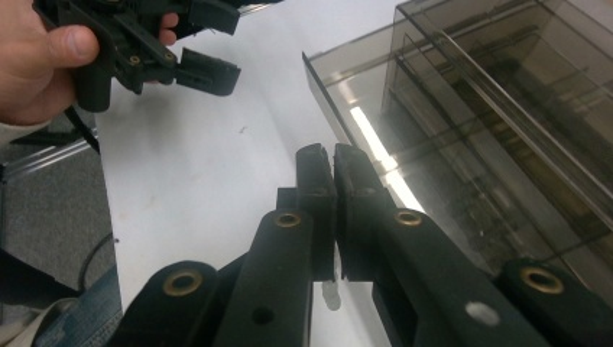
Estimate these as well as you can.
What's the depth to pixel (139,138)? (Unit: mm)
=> 299 mm
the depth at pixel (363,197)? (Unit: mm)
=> 80 mm
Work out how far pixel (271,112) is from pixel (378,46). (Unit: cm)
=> 12.8 cm
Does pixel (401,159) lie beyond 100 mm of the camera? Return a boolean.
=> true
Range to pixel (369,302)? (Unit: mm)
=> 207 mm
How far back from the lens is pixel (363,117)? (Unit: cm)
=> 27.5 cm
